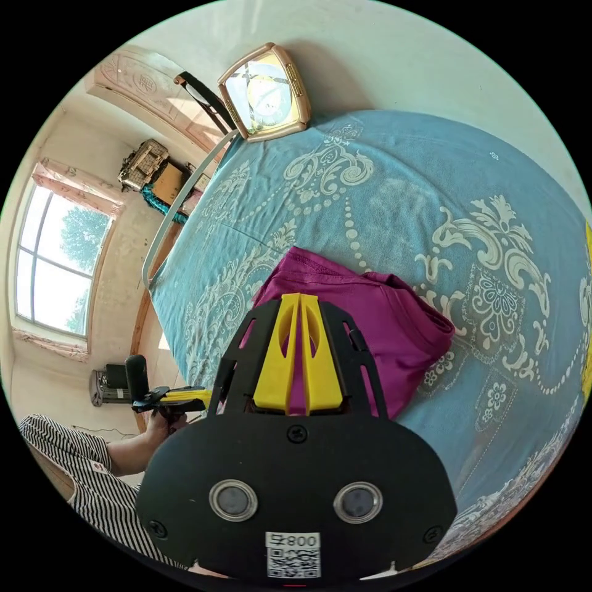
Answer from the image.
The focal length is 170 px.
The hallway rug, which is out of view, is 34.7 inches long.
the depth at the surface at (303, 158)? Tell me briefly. Close to 36.1cm.
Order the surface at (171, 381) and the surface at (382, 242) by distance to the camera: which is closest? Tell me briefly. The surface at (382, 242) is closest.
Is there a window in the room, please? Yes, there is a window.
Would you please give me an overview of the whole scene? This is a fisheye view of a room, with a black and yellow gripper in front of a purple garment on a bed with a blue patterned cover. A person in a black-and-white striped top is at the lower left, holding another gripper device. A bright window with curtains is on the left, and a lit, gold-framed square object stands at the far edge of the bed.
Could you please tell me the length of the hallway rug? 34.7 inches
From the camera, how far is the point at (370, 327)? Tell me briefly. Its depth is about 18.8cm.
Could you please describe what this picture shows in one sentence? A black and yellow gripper is held over a folded purple garment lying on a bed with a blue, white-patterned cover.
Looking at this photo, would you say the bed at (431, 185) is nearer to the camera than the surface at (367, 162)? yes
